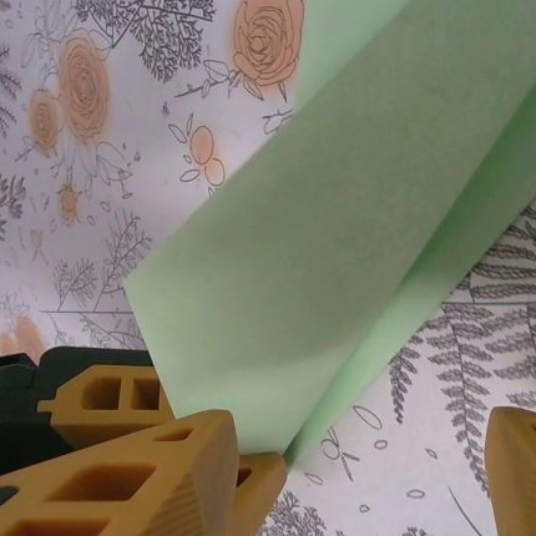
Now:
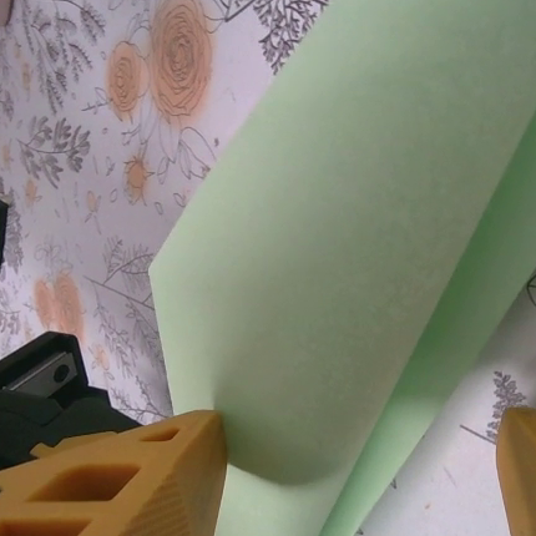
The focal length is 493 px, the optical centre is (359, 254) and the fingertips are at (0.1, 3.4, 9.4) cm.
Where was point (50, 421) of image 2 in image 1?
[33, 381]
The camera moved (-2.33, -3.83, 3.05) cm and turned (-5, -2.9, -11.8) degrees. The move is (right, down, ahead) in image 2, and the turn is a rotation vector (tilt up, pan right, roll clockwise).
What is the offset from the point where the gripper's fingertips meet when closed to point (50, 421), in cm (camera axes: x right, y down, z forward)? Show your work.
Same point in image 1: (33, 381)
Lens distortion: small
With the camera's turn undone = (33, 381) rotated by (5, 2.9, 11.8) degrees = (58, 270)
Disparity in y = 270 - 421 = -151 px
Pixels from centre = 270 - 254 = 16 px
Depth = (focal length · move down - pixels from centre · move ahead) / disparity = (493 · (-3.83) - 16 · 3.05) / (-151) = (-1888.19 - 48.8) / (-151) = -1936.99 / (-151) = 12.8 cm
Right of the camera = (x - centre x) · depth / focal length = (50 - 359) · 12.8 / 493 = -8.0 cm
Down from the camera = (y - centre y) · depth / focal length = (421 - 254) · 12.8 / 493 = 4.3 cm
Offset = (right, down, depth) - fingertips = (-8.0, 4.3, 12.8) - (0.1, 3.4, 9.4) = (-8.1, 0.9, 3.4) cm
Would the fingertips close on that exact spot? no
